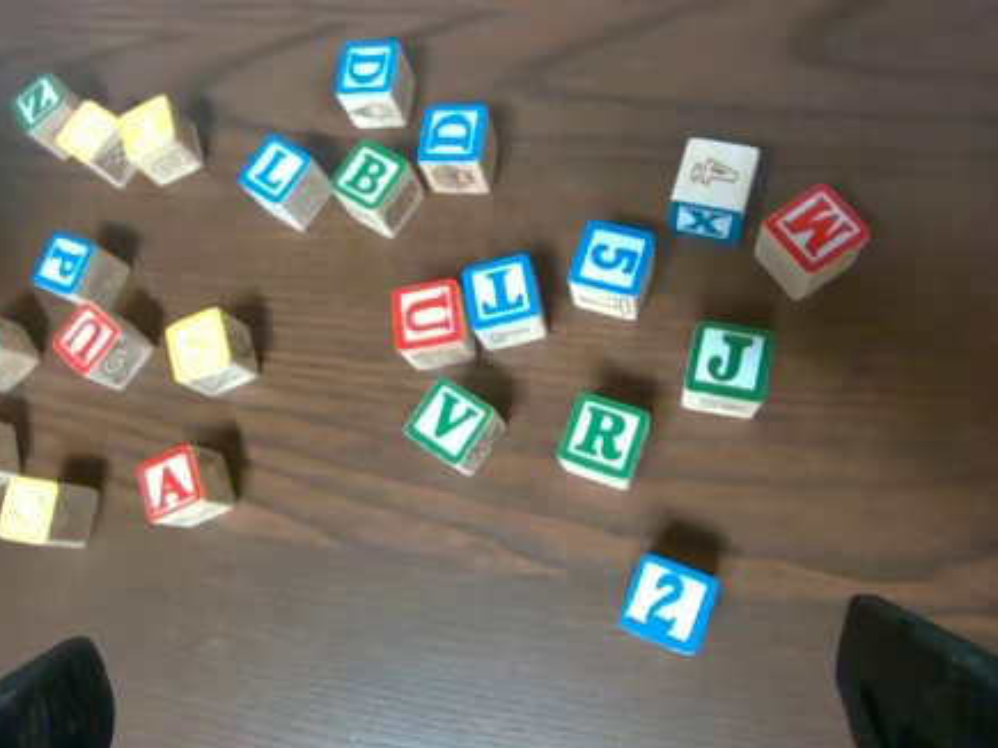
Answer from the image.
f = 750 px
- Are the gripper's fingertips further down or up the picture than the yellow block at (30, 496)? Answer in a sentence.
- The gripper's fingertips are further down in the picture.
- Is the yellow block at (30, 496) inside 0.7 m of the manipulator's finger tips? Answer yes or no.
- Yes.
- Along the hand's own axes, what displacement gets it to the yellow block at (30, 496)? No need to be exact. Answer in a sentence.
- Go 0.21 m to the left, 0.12 m down and 0.24 m forward.
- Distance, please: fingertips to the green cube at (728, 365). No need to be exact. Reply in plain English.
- Straight-line range from the fingertips to the green cube at (728, 365): 0.23 m.
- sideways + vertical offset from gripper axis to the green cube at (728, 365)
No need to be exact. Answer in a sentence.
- It's 0.11 m to the right and 0.04 m down in the gripper's frame.
